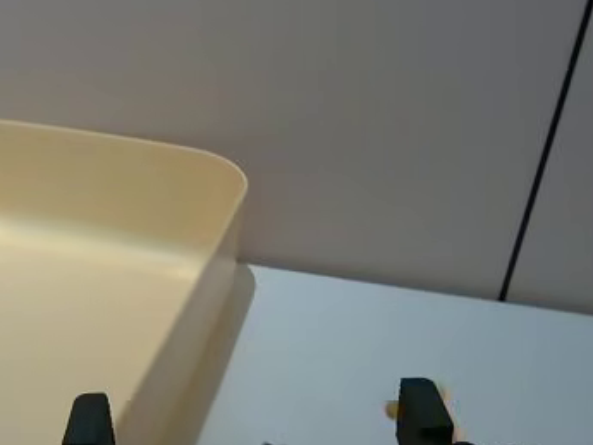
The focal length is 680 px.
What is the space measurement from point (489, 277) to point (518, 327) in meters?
0.037

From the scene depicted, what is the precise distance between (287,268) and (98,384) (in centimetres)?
16.0

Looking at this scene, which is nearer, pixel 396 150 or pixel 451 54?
pixel 451 54

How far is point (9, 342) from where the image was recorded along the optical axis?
373 millimetres

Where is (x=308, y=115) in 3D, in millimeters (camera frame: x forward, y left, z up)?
(407, -6, 63)

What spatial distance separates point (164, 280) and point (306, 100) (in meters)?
0.145

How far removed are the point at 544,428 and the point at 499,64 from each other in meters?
0.195

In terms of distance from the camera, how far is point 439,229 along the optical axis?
1.418 ft

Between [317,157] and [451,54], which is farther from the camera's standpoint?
[317,157]

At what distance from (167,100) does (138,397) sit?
0.731 ft

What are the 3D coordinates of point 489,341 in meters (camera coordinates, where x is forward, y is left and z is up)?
(0.415, -0.115, -0.072)

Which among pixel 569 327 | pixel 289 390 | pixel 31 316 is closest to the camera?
pixel 289 390

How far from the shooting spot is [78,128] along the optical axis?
1.428 ft

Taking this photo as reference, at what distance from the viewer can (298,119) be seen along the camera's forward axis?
41.0 cm

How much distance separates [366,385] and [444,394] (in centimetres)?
4.3

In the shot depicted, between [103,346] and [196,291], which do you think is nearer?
[196,291]

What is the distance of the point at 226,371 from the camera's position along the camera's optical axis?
369mm

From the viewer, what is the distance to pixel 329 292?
17.34 inches

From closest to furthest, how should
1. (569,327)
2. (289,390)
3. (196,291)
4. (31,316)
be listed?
(196,291) < (289,390) < (31,316) < (569,327)

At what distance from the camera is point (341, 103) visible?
400 mm

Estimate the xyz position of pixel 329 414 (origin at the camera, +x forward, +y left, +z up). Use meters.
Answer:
(0.352, -0.017, -0.101)

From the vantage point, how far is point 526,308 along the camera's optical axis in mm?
442

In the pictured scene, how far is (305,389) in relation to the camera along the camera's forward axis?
1.199 ft
